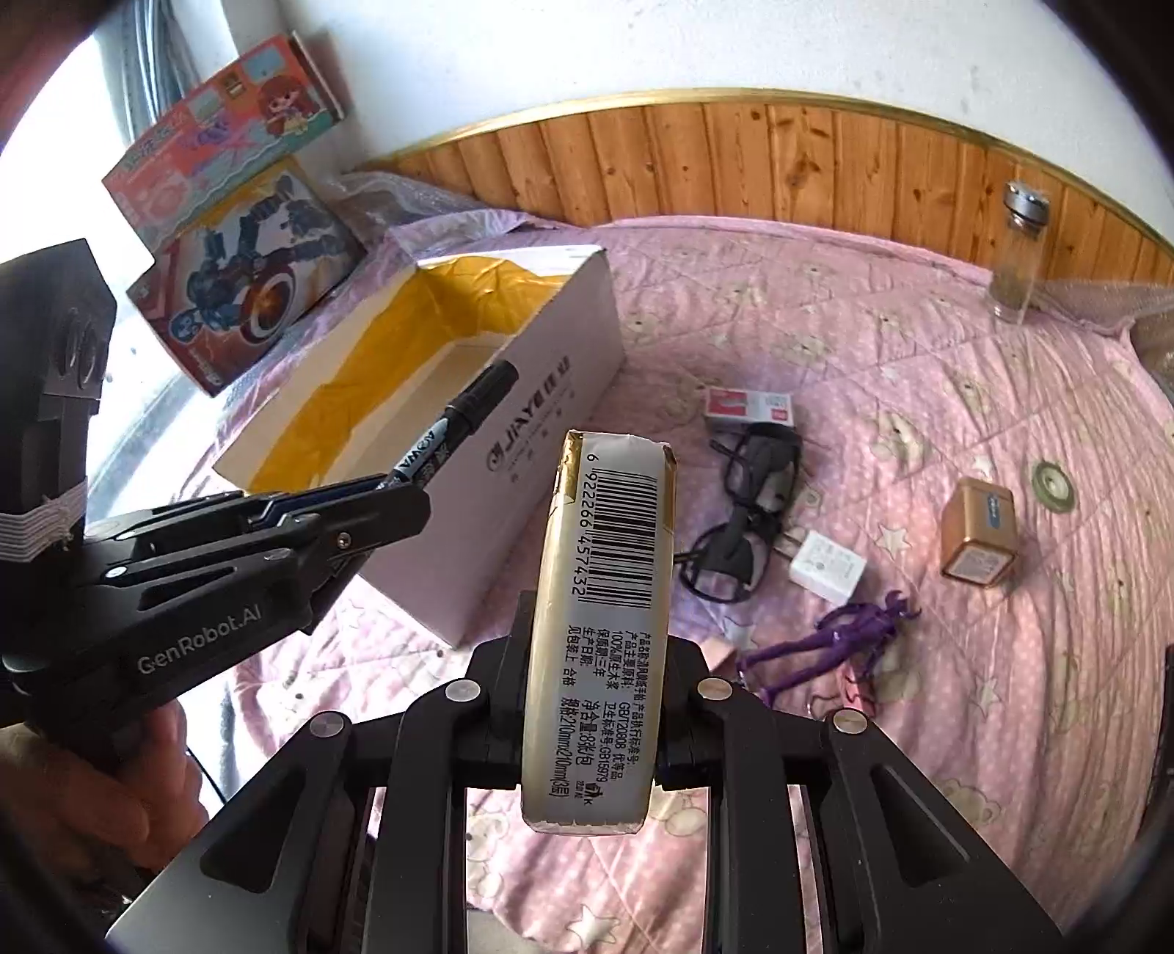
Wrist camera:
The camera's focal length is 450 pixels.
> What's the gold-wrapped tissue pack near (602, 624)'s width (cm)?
2.4 centimetres
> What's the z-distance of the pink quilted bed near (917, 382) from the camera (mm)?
326 millimetres
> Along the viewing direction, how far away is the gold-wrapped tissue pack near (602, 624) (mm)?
76 millimetres
